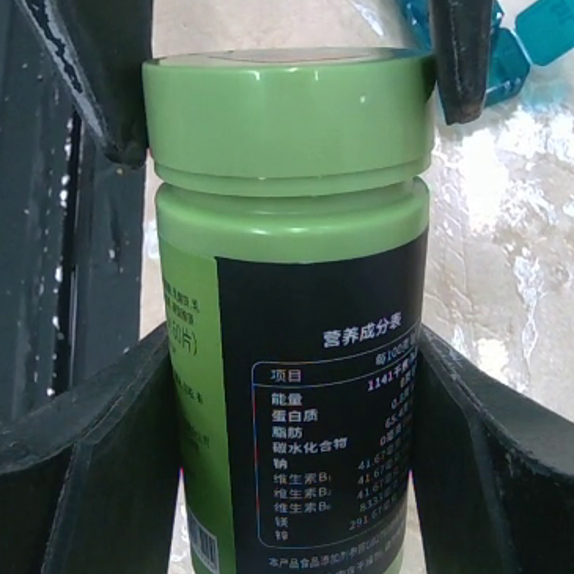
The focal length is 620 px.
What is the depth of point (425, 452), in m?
0.120
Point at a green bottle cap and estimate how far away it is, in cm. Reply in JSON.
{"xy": [257, 121], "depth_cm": 8.6}
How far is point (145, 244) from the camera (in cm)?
30.6
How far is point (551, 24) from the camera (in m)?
0.270
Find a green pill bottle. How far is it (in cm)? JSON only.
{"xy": [293, 153], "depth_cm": 8.7}
